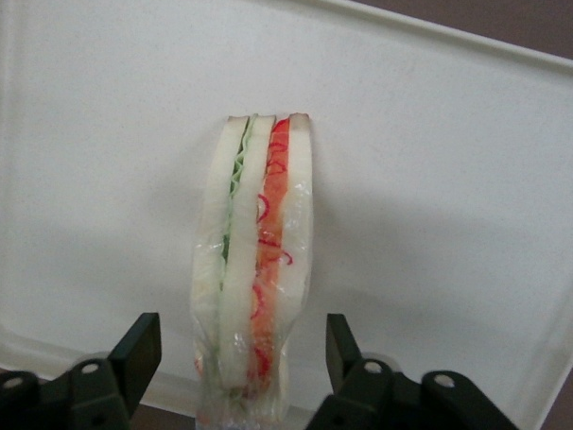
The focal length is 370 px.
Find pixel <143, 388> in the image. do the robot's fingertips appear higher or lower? higher
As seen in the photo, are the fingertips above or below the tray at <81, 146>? below
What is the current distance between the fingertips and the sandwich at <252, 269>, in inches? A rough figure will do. roughly 1 in
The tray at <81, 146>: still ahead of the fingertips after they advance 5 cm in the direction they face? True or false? true
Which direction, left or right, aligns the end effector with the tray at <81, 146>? left
